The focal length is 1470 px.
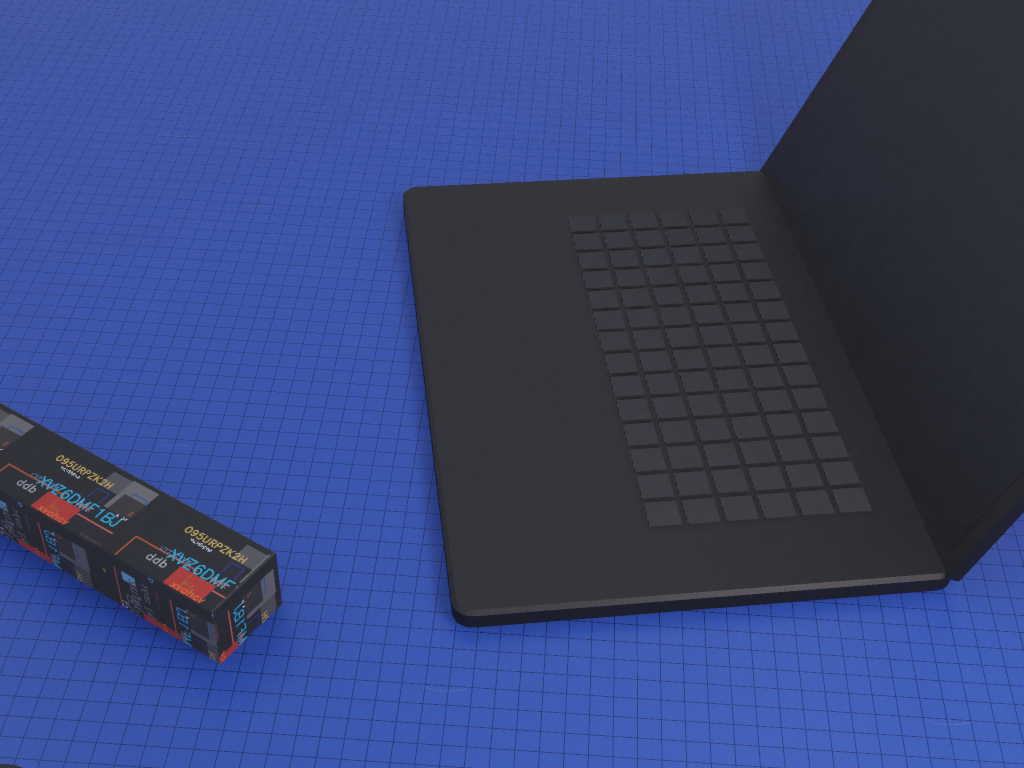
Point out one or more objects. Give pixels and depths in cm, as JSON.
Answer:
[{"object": "laptop", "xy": [743, 350], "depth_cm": 81.1}]

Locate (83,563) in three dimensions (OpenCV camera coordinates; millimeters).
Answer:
(-197, 83, 676)

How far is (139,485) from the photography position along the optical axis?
0.688 m

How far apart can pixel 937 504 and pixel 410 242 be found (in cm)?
34.9

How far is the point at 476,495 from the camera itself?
72.2 centimetres

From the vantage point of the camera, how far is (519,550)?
69.5 cm

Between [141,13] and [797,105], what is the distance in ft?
1.633

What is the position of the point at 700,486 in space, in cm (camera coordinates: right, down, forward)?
(9.4, 5.1, 72.9)

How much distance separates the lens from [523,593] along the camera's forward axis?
67.5cm

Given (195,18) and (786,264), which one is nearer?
(786,264)

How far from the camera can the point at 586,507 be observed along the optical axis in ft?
2.355

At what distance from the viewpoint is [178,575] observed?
64.6 cm

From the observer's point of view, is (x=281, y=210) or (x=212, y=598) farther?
(x=281, y=210)

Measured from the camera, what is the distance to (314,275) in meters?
0.874

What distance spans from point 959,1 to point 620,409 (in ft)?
0.954

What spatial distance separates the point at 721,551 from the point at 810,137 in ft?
1.056

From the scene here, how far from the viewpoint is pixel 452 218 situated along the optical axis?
2.958ft

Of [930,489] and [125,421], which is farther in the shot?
[125,421]
